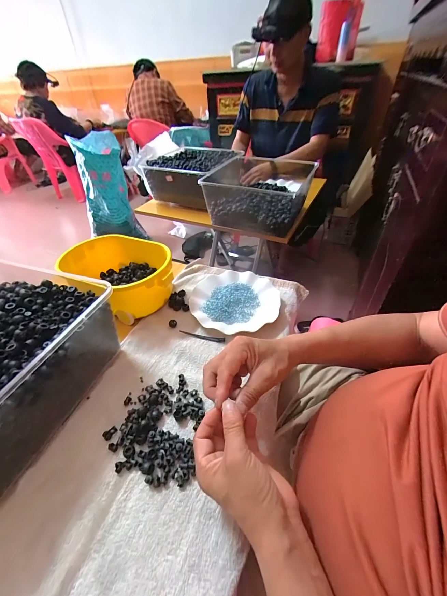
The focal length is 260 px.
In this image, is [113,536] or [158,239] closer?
[113,536]

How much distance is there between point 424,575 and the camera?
0.593ft

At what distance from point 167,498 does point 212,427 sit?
0.330 ft

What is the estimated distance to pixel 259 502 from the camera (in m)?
0.232

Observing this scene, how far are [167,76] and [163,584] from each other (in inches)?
115.28

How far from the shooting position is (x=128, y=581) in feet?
0.854

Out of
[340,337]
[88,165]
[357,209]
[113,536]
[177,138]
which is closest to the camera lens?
[113,536]

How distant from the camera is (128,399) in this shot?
401 millimetres

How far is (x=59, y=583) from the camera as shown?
0.262 m

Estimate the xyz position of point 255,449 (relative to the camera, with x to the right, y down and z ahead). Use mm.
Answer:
(39, 183, 313)

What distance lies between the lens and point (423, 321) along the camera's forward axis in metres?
0.391

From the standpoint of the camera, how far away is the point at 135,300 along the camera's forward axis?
48.6 centimetres

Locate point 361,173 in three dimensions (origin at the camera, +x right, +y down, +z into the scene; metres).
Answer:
(0.787, -0.707, 1.478)

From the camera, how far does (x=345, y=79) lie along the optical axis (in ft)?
4.756

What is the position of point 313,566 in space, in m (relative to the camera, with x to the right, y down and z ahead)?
(0.078, 0.232, 0.224)

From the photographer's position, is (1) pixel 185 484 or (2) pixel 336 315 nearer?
(1) pixel 185 484

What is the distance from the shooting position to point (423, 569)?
18.3 centimetres

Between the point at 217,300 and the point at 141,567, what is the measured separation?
1.299 ft

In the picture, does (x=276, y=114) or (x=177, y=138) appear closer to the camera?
(x=276, y=114)

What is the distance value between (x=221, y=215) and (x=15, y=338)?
632mm

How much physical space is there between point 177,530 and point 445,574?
0.241 meters

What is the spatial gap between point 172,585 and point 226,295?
0.422 metres

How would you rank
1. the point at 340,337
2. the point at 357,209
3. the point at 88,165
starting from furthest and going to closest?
the point at 357,209, the point at 88,165, the point at 340,337
